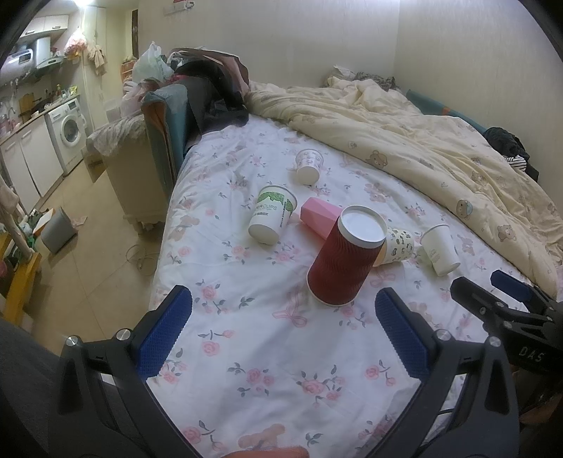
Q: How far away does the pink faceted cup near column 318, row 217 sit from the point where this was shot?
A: The depth is 360 mm.
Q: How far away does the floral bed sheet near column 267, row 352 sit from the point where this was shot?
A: The depth is 225 mm.
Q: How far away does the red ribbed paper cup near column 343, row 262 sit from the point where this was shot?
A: The depth is 238 mm.
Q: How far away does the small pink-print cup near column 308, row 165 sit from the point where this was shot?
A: The depth is 470 mm.
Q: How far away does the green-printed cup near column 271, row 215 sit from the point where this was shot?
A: The depth is 335 mm.
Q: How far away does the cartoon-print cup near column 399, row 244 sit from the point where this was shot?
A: The depth is 308 mm.
